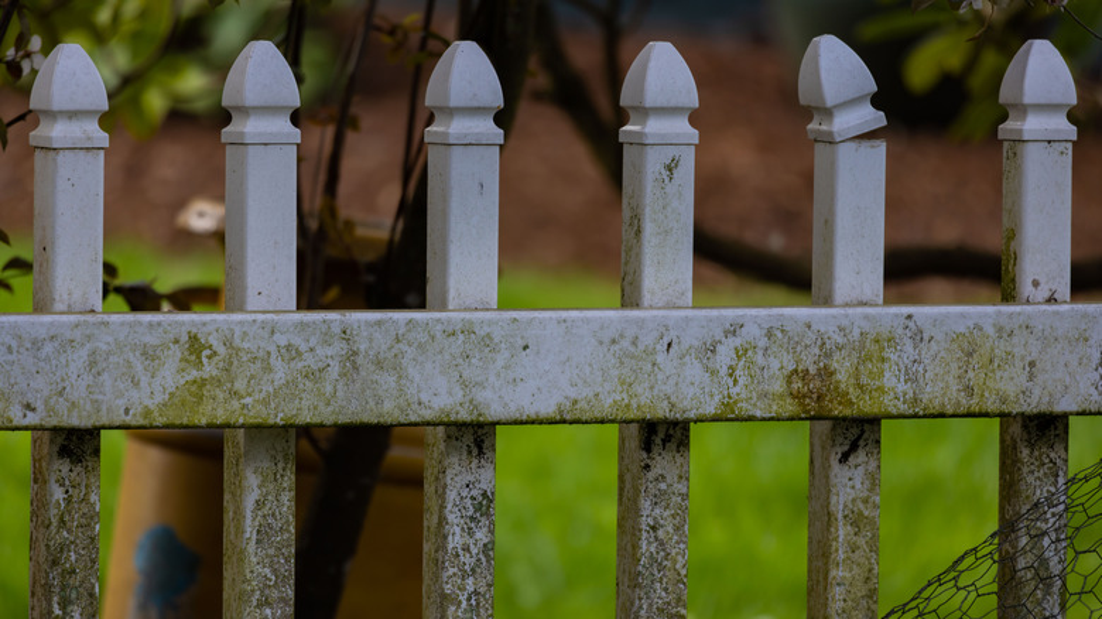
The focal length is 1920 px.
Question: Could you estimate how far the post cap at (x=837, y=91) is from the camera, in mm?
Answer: About 1127 millimeters.

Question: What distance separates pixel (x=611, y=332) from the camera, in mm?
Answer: About 1078 millimeters.

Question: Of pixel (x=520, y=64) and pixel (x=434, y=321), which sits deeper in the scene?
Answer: Pixel (x=520, y=64).

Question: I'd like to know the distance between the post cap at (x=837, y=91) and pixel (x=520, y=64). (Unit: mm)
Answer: About 282 millimeters.

